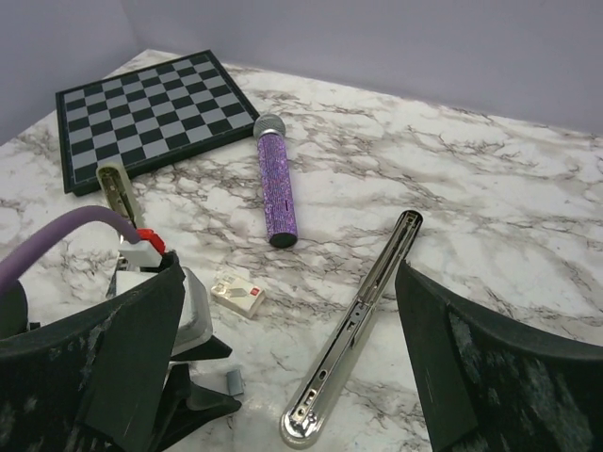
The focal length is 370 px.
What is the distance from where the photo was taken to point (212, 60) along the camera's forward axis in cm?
75.5

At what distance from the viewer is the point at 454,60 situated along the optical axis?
0.588 meters

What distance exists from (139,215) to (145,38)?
1.934 ft

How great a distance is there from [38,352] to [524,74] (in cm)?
67.2

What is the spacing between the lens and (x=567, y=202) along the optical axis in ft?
1.580

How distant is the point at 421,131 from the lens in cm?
59.7

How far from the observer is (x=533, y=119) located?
59.3cm

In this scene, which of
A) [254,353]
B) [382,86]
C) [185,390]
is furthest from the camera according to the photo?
[382,86]

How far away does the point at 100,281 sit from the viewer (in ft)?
1.479

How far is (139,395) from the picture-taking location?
10.9 cm

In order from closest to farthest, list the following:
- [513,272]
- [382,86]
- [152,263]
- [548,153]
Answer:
[152,263], [513,272], [548,153], [382,86]

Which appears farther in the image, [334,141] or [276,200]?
[334,141]

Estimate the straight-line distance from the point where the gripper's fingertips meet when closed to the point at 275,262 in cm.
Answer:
30.4

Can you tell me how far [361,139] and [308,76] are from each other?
22.6cm

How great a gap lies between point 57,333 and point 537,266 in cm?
47.1

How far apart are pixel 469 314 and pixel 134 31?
100.3 centimetres

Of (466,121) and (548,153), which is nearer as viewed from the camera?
(548,153)

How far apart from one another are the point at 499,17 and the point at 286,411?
58.3 cm

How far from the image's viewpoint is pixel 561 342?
0.075 m

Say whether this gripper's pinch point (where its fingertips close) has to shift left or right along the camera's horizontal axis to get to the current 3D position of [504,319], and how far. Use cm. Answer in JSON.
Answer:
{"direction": "right", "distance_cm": 5.6}

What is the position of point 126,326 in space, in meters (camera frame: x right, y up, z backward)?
(-0.049, -0.027, -0.101)

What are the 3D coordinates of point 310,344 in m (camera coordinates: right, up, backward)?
(0.007, -0.121, -0.384)

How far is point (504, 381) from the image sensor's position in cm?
7.0

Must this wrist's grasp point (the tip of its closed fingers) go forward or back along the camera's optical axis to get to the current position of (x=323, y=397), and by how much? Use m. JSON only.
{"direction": "forward", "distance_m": 0.195}

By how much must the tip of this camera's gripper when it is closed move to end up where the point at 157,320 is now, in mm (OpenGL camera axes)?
(-43, -11, 26)

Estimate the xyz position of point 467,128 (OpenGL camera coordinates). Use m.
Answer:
(0.265, 0.161, -0.595)

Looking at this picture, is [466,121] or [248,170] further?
[466,121]
